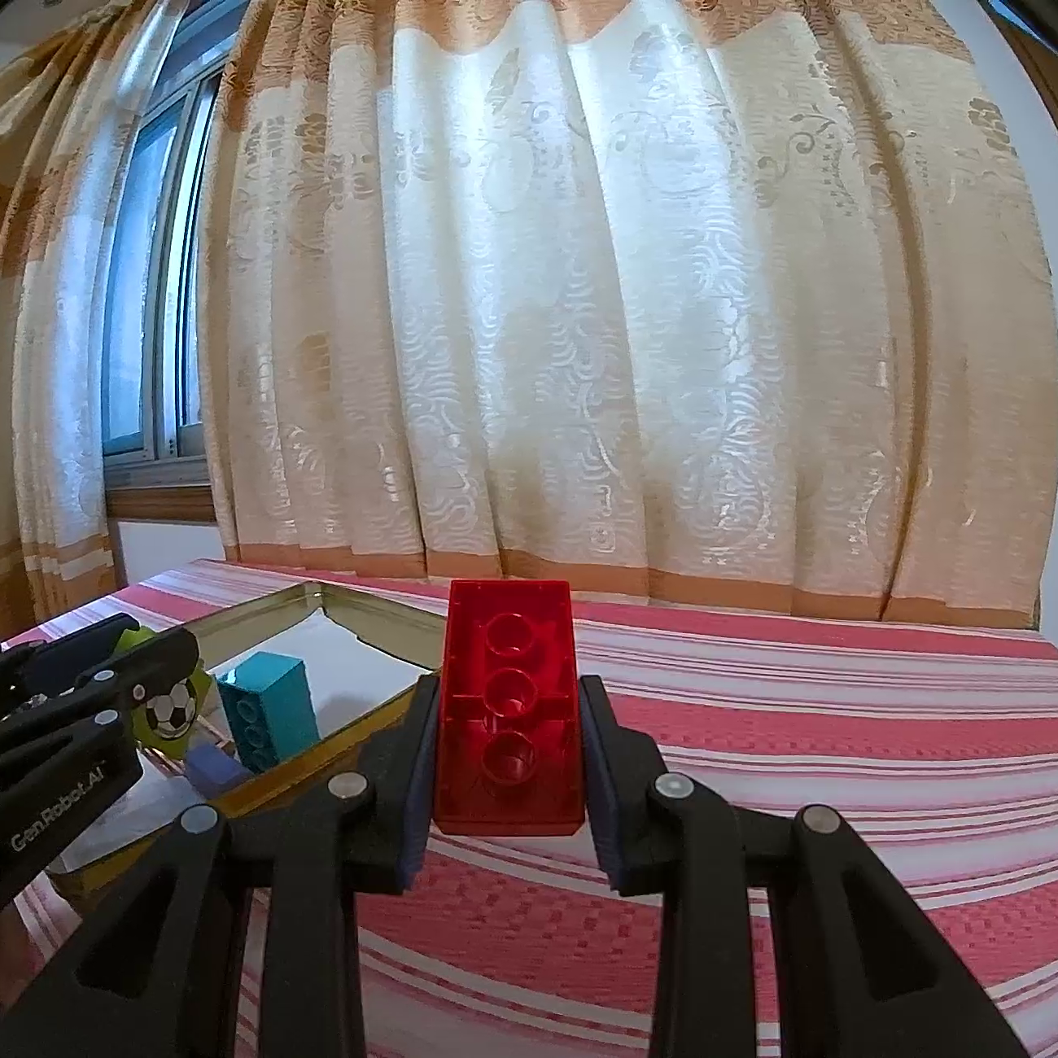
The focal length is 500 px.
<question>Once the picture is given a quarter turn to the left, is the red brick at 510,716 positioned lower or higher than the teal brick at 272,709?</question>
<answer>Higher</answer>
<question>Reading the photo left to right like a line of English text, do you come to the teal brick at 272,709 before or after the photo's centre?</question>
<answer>Before</answer>
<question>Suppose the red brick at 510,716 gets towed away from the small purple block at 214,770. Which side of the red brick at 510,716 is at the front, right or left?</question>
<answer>Right</answer>
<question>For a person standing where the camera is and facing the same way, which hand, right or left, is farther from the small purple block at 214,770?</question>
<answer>Right</answer>
